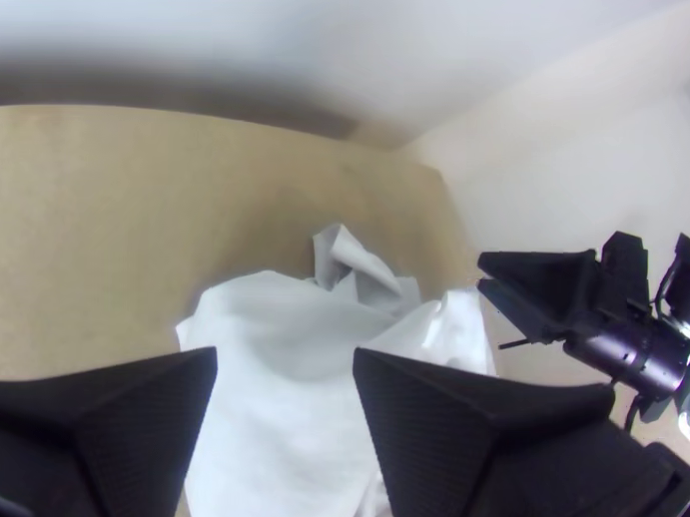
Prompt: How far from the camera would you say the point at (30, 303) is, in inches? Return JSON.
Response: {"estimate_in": 4.7}

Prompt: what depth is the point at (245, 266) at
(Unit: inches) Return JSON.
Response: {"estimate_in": 9.2}

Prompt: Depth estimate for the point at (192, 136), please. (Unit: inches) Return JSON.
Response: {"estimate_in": 9.2}

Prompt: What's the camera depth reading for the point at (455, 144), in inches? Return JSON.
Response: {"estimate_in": 36.7}

